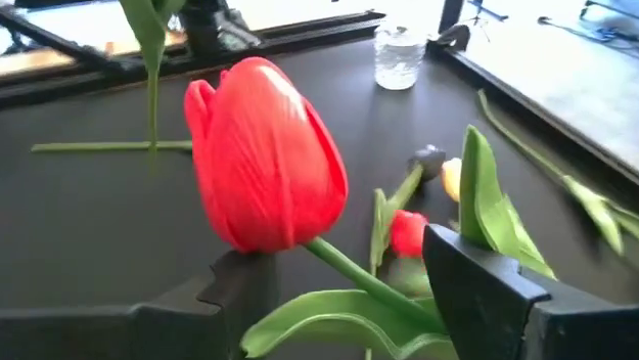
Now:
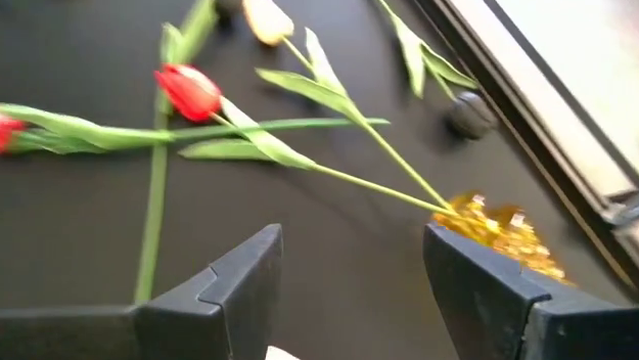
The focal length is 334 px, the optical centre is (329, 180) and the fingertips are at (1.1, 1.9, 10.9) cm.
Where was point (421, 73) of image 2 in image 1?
[614, 226]
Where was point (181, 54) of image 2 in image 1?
[390, 214]
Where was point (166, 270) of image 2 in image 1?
out of view
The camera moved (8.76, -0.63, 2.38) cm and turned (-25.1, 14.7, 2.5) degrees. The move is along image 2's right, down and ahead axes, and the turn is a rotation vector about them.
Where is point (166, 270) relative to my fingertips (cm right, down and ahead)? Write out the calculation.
Match in image 1: out of view, so can't triangulate
Estimated depth: about 23.8 cm
Right of the camera: about -11.8 cm
Down from the camera: about 6.5 cm
Offset = (right, down, depth) - fingertips = (-11.8, 6.5, 23.8) - (1.1, 1.9, 10.9) = (-12.9, 4.6, 12.9) cm
If I closed now, would that point be between the fingertips? no
